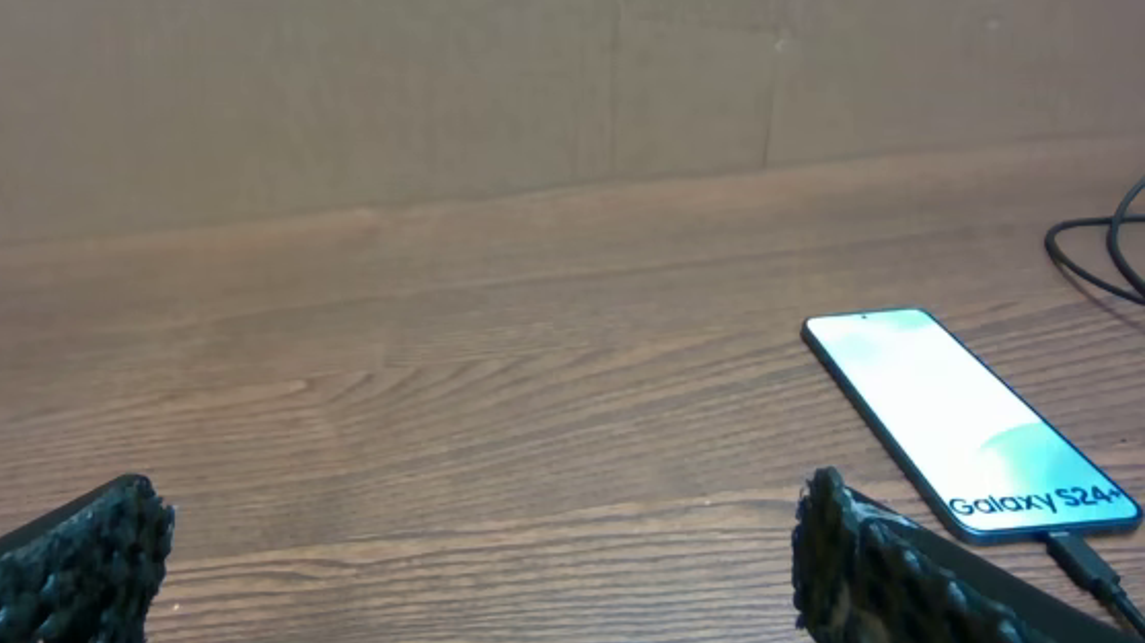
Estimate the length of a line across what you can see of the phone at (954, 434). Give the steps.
Real size ≈ 15.4 cm
Endpoints: (825, 316), (1058, 529)
Apparent size = sqrt((1058 - 825)^2 + (529 - 316)^2) = 316 px
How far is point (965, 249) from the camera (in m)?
0.475
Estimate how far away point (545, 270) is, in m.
0.495
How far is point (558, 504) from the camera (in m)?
0.307
